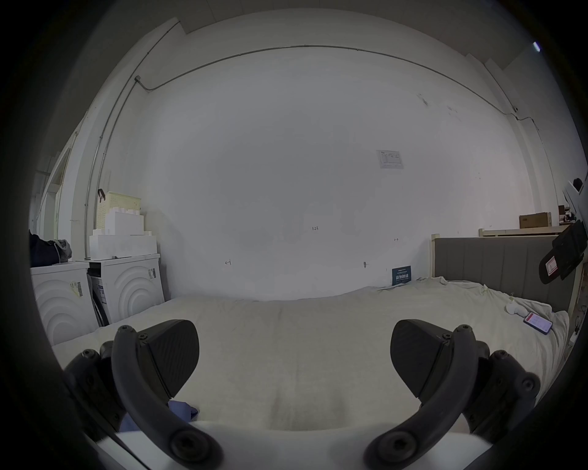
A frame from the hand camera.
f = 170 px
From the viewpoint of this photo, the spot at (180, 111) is 127 cm away.
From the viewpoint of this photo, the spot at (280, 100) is 122 cm away.
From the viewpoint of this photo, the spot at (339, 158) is 119 cm away.
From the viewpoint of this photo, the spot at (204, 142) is 124 cm away.
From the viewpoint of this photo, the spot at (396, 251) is 116 cm away.
